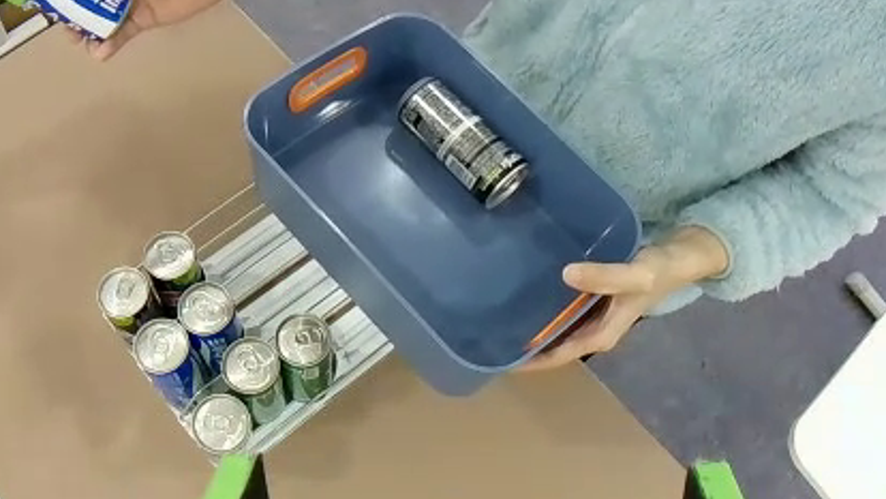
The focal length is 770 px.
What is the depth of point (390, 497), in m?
0.758
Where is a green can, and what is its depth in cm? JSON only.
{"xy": [302, 335], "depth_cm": 67.3}
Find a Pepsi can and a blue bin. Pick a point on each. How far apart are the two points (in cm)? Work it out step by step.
Pepsi can: at (208, 313), depth ≈ 66.6 cm
Blue bin: at (454, 277), depth ≈ 62.2 cm
Difference across the image ≈ 22.4 cm
Depth difference = 66.6 − 62.2 = 4.4 cm
Straight-line distance = √(difference across the image² + depth difference²) = √(22.4² + 4.4²) = 22.8 cm
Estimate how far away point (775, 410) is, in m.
1.842
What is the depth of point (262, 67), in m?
0.958
